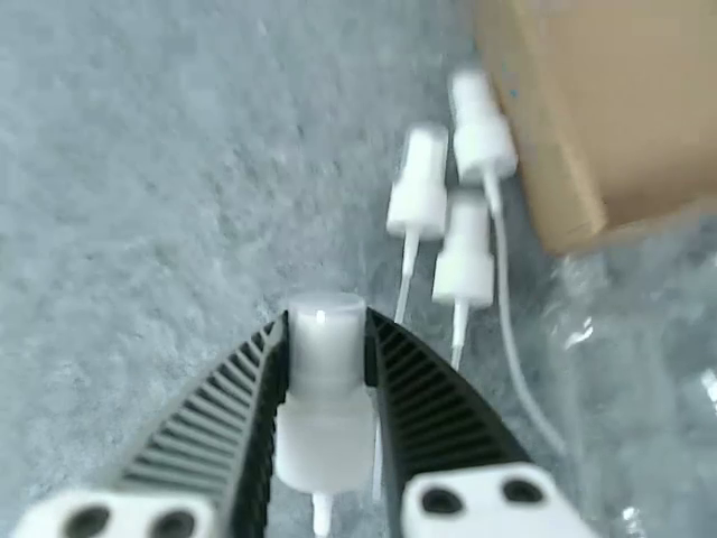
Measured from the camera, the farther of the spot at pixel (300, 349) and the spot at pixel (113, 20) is the spot at pixel (113, 20).
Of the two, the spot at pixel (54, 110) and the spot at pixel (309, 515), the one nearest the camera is the spot at pixel (309, 515).
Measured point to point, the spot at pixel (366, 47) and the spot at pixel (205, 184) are 96 millimetres apart.
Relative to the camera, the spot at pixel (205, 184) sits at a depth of 226 millimetres.
